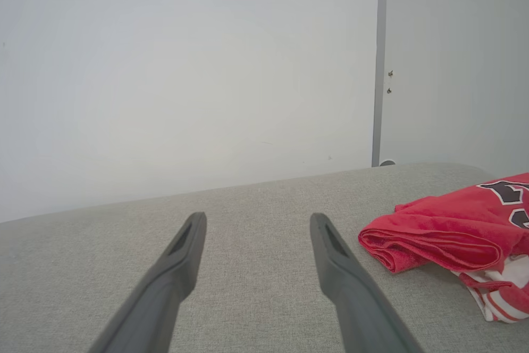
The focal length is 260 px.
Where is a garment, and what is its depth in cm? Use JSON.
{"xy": [489, 233], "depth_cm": 21.3}
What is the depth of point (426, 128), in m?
0.635
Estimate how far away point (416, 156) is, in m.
0.668
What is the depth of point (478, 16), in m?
0.518
